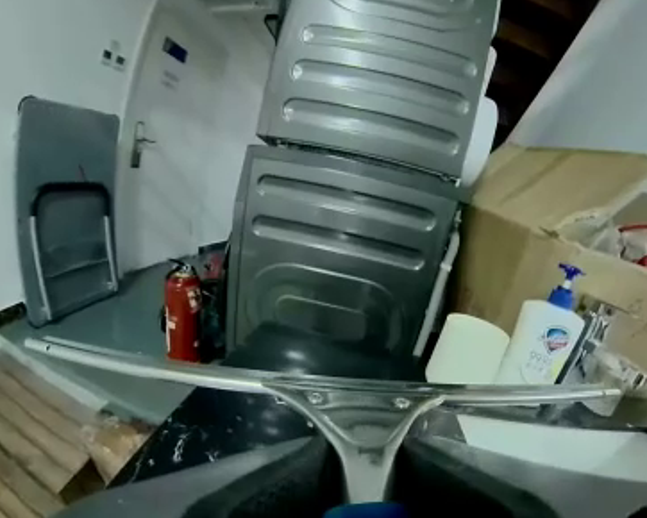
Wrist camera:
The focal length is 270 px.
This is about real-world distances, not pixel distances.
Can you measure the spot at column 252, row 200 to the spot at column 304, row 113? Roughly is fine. 0.24 m.
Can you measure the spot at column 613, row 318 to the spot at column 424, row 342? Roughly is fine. 0.44 m.
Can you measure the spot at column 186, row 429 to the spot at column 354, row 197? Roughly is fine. 0.55 m.
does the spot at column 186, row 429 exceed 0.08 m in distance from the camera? Yes.
